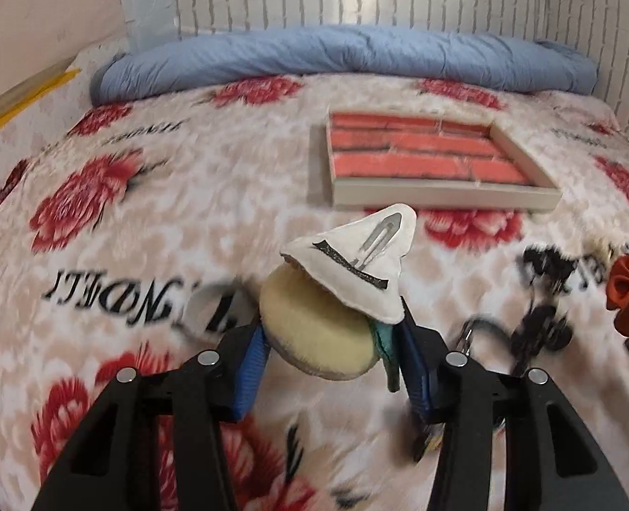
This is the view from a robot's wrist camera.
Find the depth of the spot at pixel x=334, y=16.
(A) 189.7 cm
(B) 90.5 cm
(B)

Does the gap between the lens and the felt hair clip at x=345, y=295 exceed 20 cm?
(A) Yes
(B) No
(B)

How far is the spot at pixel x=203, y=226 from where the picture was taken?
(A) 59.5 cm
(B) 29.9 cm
(B)

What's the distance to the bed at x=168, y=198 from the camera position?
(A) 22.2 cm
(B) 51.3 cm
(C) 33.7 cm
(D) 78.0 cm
(C)

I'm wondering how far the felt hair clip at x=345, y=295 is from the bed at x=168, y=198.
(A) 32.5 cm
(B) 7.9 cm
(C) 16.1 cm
(A)

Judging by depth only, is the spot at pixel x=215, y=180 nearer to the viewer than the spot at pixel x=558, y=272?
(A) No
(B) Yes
(A)

